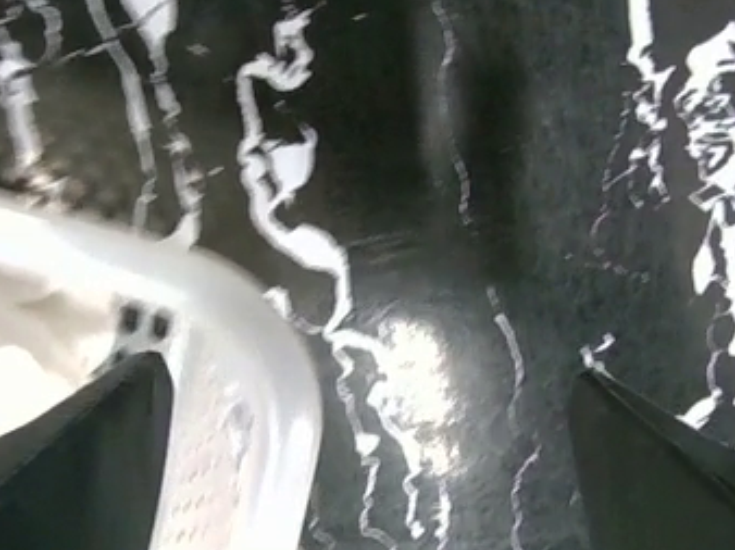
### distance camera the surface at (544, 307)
28.0 cm

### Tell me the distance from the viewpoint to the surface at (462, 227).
27.2 cm

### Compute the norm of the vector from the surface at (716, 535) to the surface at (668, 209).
20.2 cm

